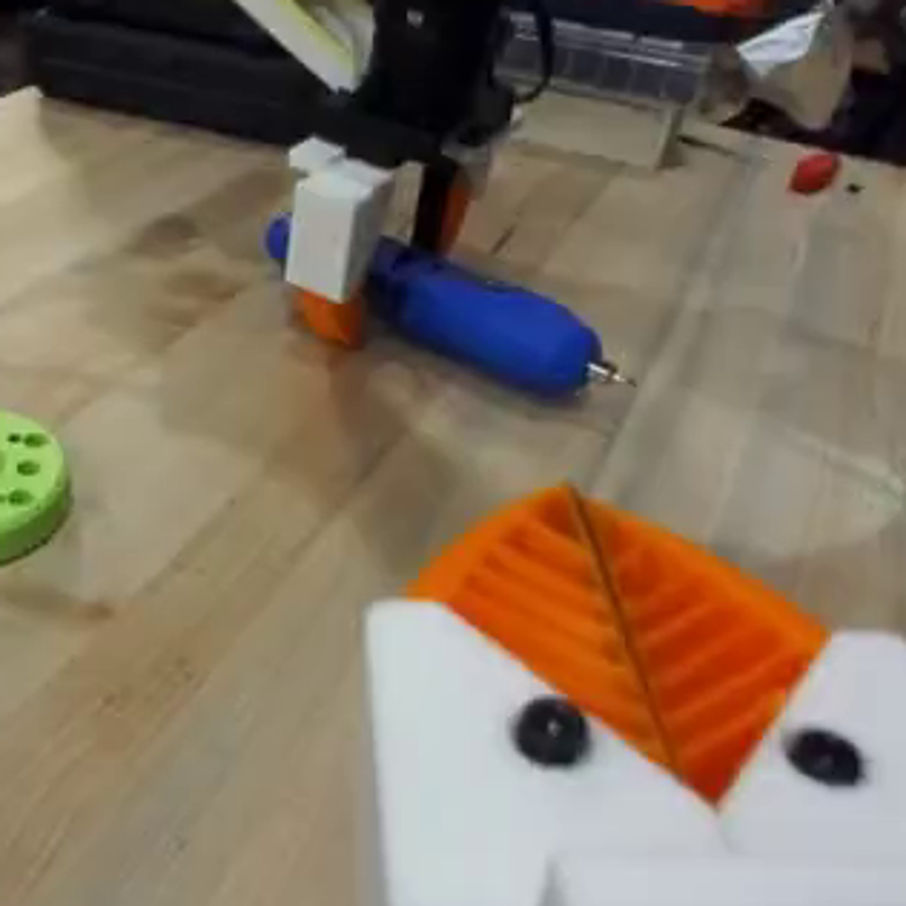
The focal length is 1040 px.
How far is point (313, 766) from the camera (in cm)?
34.6
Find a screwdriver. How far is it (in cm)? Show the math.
Location: (488, 322)
Edges: (481, 369), (514, 287)
Span in pixels = √((514 - 481)² + (369 - 287)²) = 88 px
Real span ≈ 4.5 cm
Depth = focal length · real span / span in pixels = 1040 · 4.5 / 88 = 53.2 cm
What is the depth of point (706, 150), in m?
0.854
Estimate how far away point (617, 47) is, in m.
0.771
